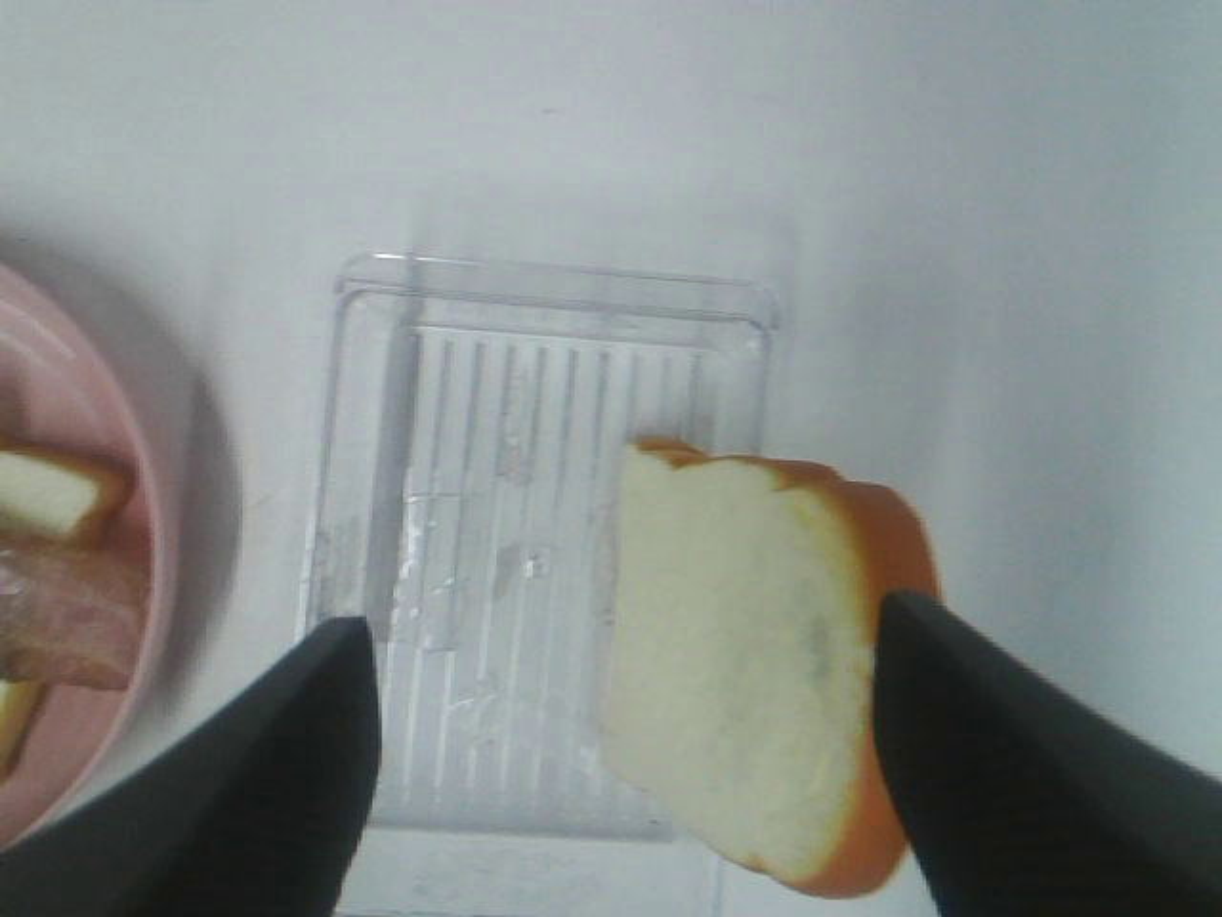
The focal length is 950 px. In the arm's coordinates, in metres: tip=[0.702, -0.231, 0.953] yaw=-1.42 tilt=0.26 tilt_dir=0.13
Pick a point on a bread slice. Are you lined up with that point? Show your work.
Bread slice: at (760, 564)
Spot straight below the gripper: (592, 451)
Error right in the image ≈ 0.042 m
Error up in the image ≈ -0.016 m
Image right, in the arm's axes = (cos(yaw), sin(yaw)) = (cos(-1.42), sin(-1.42)) = (0.150, -0.989)
Image up, in the arm's axes = (-sin(yaw), cos(yaw)) = (0.989, 0.150)
Move = error right * image right + error up * image up = 0.042 * (0.150, -0.989) + (-0.016) * (0.989, 0.150) = (-0.010, -0.044) m
Target = tip + move = (0.702, -0.231) + (-0.010, -0.044) = (0.692, -0.275) m
Length of the move = sqrt((-0.010)^2 + (-0.044)^2) = 0.045 m
Lined up (within 0.02 m)? 0.045 >= 0.02, so no
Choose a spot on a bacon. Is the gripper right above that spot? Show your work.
Bacon: at (69, 600)
Spot straight below the gripper: (592, 451)
Error right in the image ≈ -0.161 m
Error up in the image ≈ -0.042 m
Image right, in the arm's axes = (cos(yaw), sin(yaw)) = (cos(-1.42), sin(-1.42)) = (0.150, -0.989)
Image up, in the arm's axes = (-sin(yaw), cos(yaw)) = (0.989, 0.150)
Move = error right * image right + error up * image up = -0.161 * (0.150, -0.989) + (-0.042) * (0.989, 0.150) = (-0.066, 0.153) m
Target = tip + move = (0.702, -0.231) + (-0.066, 0.153) = (0.636, -0.078) m
Length of the move = sqrt((-0.066)^2 + 0.153^2) = 0.167 m
Lined up (within 0.02 m)? 0.167 >= 0.02, so no
